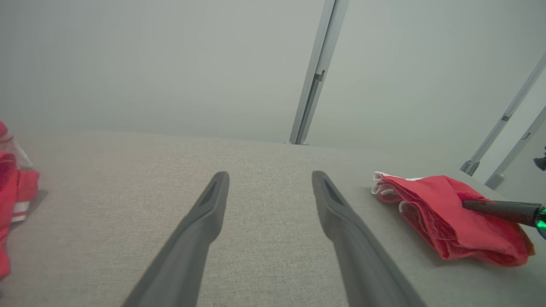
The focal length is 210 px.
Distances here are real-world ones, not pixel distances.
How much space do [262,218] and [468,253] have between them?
23.0 cm

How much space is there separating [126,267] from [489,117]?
4.416 feet

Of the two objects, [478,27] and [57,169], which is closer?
[57,169]

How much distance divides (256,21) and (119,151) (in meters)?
0.463

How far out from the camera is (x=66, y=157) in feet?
0.894

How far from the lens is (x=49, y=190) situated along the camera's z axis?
216 mm

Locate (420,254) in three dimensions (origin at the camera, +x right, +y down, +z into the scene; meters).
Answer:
(0.169, 0.121, 0.237)

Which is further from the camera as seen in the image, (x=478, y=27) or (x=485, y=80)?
(x=485, y=80)

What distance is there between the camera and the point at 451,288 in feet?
0.683

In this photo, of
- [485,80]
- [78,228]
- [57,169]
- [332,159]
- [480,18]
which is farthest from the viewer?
[485,80]

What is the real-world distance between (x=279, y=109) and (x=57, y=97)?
2.004ft

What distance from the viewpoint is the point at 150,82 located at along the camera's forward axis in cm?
56.9

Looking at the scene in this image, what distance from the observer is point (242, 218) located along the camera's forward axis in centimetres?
23.2

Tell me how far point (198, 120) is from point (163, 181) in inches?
16.66

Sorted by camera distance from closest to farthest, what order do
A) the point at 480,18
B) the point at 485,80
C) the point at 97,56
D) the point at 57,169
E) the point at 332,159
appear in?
the point at 57,169, the point at 332,159, the point at 97,56, the point at 480,18, the point at 485,80

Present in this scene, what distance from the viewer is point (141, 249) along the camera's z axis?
182 millimetres

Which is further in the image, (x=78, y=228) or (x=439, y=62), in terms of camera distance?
(x=439, y=62)

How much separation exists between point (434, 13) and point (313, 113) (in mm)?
492

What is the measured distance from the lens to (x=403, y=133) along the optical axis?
0.879 metres

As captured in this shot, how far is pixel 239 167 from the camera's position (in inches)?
12.74

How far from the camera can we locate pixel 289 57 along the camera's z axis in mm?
630

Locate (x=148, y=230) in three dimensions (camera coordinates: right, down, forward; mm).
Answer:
(-117, 78, 199)

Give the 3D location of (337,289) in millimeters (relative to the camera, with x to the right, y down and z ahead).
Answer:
(58, 125, 186)
